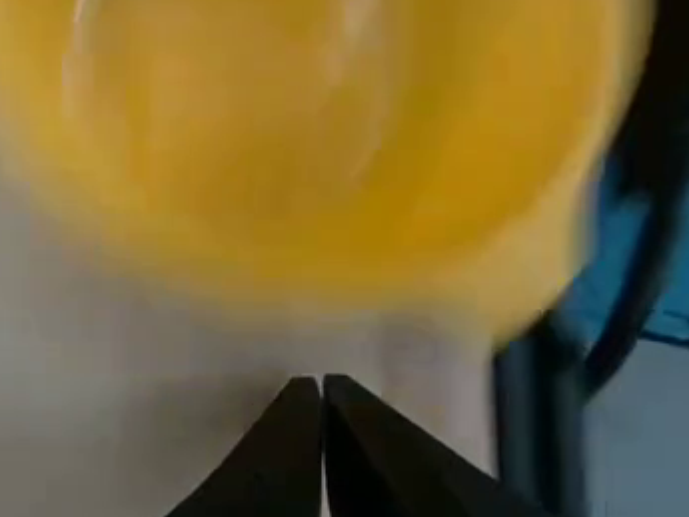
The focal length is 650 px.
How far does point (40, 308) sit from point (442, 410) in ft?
0.242

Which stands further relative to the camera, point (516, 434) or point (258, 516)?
point (516, 434)

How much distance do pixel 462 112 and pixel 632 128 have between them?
3.2 centimetres

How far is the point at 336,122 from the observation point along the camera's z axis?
11.8 cm

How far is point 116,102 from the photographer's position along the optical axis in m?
0.102

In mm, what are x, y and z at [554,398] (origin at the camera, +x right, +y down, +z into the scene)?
(41, 28, 132)

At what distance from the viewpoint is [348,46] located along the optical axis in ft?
0.394

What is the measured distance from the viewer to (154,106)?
10.5cm

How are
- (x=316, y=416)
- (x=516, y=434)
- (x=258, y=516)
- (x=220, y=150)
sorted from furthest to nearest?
(x=516, y=434) → (x=220, y=150) → (x=316, y=416) → (x=258, y=516)

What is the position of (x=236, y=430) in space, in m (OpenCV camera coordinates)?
(-0.018, 0.029, 0.107)

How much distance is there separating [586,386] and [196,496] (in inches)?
3.77

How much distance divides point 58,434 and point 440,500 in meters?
0.062

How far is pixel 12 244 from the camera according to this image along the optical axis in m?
0.094

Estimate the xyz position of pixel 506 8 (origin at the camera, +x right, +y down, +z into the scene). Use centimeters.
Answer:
(2.7, -4.3, 11.8)

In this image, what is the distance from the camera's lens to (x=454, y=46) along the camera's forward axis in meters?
0.121

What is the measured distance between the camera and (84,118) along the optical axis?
10.0 cm

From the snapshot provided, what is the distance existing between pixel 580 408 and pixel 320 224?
6.5 cm

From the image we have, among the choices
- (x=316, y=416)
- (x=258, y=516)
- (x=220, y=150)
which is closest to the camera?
(x=258, y=516)

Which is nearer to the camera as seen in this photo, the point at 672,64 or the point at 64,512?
the point at 64,512

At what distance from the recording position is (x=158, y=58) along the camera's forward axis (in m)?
0.106

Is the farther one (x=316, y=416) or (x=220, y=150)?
(x=220, y=150)

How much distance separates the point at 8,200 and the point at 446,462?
0.074 metres

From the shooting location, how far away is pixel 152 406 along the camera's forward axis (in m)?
0.102
